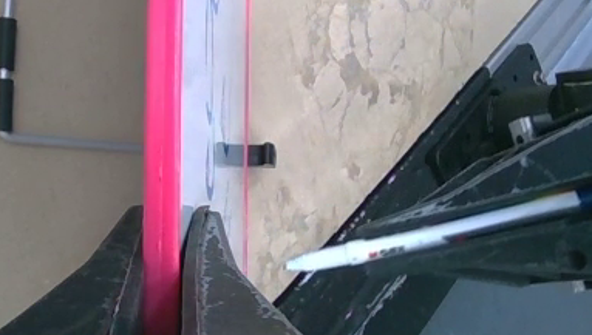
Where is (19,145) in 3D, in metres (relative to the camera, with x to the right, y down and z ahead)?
(-0.141, -0.011, 0.323)

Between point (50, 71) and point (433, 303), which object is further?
point (433, 303)

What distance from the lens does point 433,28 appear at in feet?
1.907

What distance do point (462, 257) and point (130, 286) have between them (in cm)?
19.3

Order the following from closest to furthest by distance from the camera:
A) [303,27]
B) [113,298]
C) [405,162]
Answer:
[113,298] → [303,27] → [405,162]

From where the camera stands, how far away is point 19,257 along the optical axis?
1.060 feet

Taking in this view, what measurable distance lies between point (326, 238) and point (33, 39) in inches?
9.76

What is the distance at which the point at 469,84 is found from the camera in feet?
2.012

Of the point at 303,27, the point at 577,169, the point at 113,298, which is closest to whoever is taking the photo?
the point at 113,298

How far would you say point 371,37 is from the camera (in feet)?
1.715

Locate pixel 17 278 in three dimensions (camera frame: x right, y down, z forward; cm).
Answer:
(-14.0, 5.6, 32.2)

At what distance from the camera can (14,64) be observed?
31.8 centimetres

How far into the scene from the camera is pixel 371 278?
506 mm

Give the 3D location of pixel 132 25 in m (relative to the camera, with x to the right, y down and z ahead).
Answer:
(-0.095, -0.082, 0.370)

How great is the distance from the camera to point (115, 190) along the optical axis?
1.186 ft

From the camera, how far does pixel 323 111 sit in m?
0.483

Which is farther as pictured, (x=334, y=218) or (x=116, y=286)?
(x=334, y=218)

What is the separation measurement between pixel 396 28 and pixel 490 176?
299mm

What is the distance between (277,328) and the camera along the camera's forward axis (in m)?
0.092

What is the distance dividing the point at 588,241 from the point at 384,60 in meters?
0.305

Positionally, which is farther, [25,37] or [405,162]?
[405,162]

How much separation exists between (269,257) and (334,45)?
6.43 inches

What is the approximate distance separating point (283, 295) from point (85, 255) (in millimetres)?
151
